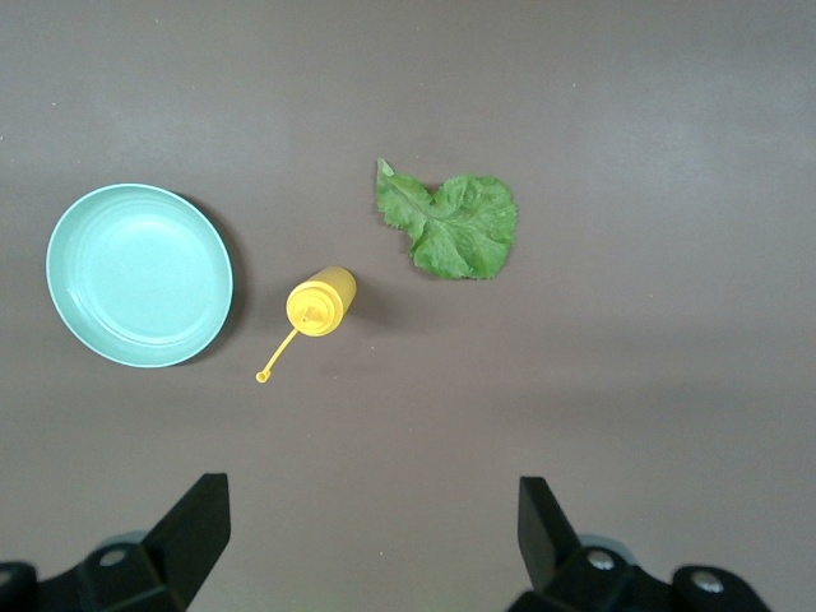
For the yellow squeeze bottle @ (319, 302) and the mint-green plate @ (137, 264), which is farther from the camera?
the mint-green plate
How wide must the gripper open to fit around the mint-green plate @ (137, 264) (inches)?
7.8 inches
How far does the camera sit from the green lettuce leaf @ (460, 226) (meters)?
0.531 meters
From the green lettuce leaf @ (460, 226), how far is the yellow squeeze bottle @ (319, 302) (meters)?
0.201 meters
